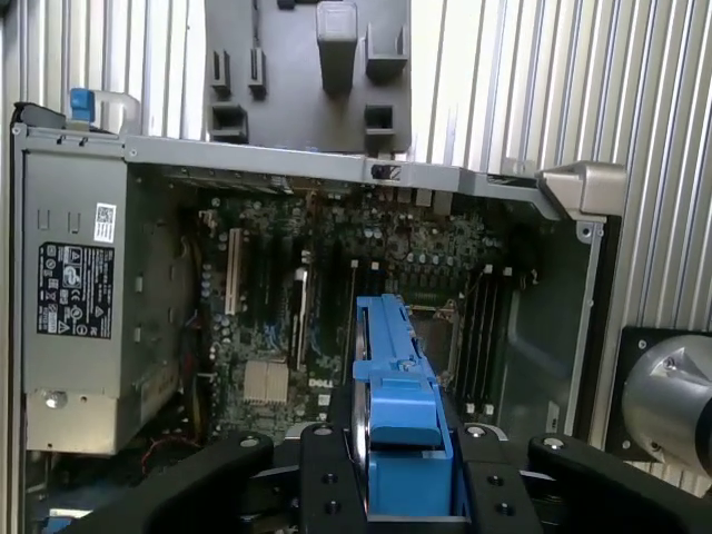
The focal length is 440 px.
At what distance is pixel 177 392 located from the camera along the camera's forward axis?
0.430 m

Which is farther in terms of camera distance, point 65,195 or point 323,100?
point 323,100

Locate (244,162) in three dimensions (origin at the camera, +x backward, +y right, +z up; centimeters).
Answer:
(-28.7, -7.4, 7.2)

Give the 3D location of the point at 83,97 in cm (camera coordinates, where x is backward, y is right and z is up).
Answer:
(-28.6, -18.0, 11.5)

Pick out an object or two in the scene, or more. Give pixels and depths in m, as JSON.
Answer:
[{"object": "blue bracket", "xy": [397, 402], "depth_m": 0.114}]

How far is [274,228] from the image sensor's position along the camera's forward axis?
44.0cm

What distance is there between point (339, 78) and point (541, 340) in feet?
1.001

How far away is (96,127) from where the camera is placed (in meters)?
0.302

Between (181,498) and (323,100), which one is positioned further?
(323,100)

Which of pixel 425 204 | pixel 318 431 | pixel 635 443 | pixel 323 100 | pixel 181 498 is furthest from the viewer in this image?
pixel 635 443

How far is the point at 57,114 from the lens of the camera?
0.308 meters

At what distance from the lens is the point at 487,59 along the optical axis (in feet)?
1.490

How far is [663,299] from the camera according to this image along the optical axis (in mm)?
495

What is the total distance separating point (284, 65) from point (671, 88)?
16.22 inches

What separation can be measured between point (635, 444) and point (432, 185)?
0.433m

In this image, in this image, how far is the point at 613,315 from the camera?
1.623 ft

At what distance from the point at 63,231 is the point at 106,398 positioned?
119 millimetres

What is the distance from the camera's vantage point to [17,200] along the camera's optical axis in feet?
0.937
